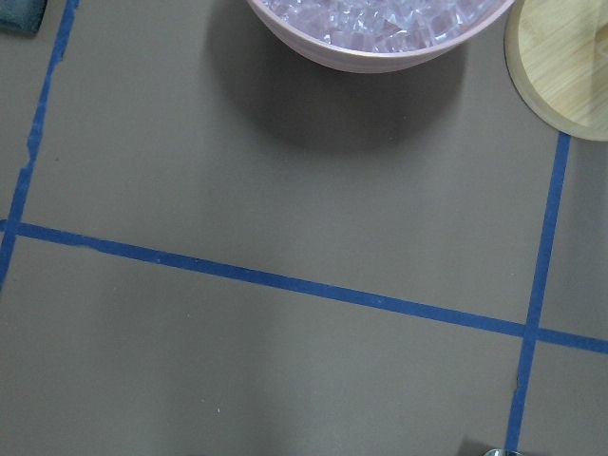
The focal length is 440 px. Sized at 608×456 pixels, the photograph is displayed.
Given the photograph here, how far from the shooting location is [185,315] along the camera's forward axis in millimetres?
329

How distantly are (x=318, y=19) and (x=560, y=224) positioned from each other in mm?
239

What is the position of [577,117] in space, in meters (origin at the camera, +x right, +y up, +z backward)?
(0.210, 0.084, -0.338)

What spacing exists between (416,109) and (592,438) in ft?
0.937

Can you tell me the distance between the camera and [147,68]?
1.116 feet

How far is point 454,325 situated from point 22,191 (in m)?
0.343

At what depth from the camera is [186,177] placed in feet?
1.101

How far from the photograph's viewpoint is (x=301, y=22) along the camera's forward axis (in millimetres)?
289

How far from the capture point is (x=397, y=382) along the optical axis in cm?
33.1

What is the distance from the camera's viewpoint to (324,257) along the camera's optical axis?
335mm

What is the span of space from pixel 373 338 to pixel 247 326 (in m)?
0.096

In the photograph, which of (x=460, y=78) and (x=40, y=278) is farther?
(x=460, y=78)

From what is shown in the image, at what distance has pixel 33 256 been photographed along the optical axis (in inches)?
12.91

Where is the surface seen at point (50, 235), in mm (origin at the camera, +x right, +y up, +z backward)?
(-191, -6, -329)

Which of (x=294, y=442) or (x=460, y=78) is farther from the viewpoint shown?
(x=460, y=78)

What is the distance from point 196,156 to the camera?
13.26 inches

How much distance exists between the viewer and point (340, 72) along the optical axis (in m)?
0.345

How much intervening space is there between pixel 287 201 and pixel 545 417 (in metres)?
0.256

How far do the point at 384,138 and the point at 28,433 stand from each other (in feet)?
1.130

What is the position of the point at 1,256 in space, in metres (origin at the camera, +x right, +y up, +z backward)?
(-0.227, -0.023, -0.327)
